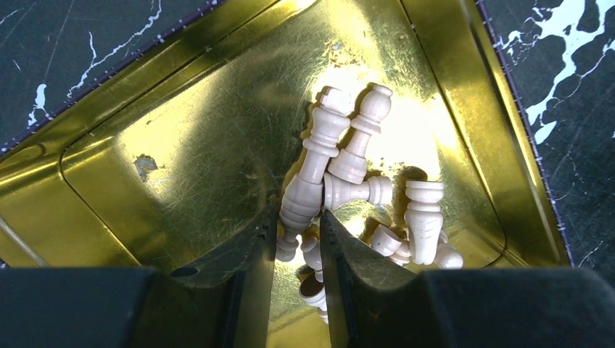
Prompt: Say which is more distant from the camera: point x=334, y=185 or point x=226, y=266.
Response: point x=334, y=185

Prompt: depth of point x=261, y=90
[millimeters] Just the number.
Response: 137

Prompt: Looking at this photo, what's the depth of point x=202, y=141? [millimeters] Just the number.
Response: 143

